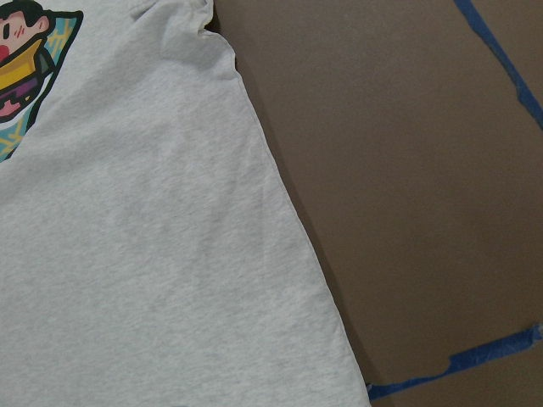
Q: Along the optical axis, what's the offset from the point at (501, 297) to the point at (249, 241)?
(A) 55 mm (B) 28 mm
A: A
Q: What's the range from the camera to the point at (90, 212)?
(A) 1433 mm (B) 706 mm (C) 348 mm
A: C
Q: Along the viewing direction, how far away is the point at (265, 326)?
(A) 283 mm (B) 582 mm
A: A
Q: From the camera, how far is the point at (100, 300)?
(A) 328 mm (B) 167 mm
A: A
Q: In this picture, how far from the camera is the point at (510, 72)?
(A) 275 mm (B) 177 mm (C) 428 mm
A: A
Q: Camera distance of the point at (2, 64)?
(A) 781 mm (B) 429 mm
A: B
